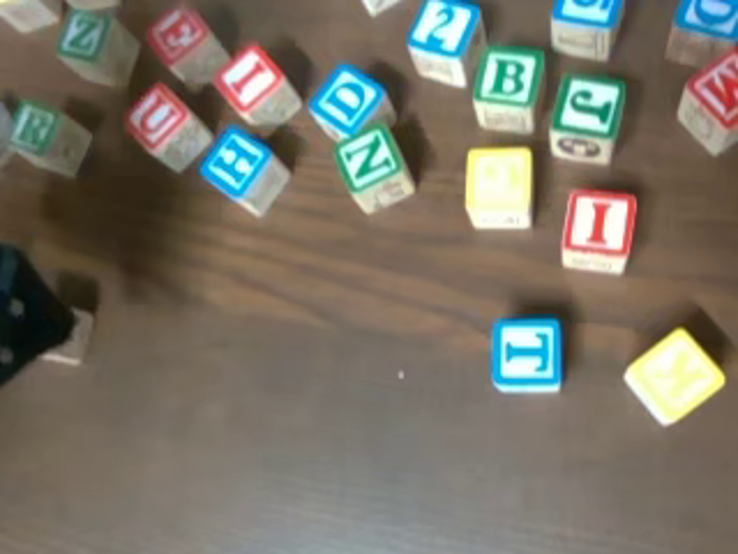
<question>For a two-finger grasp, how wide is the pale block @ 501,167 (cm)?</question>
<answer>3.0 cm</answer>
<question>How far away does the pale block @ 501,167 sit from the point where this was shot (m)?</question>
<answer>0.354 m</answer>
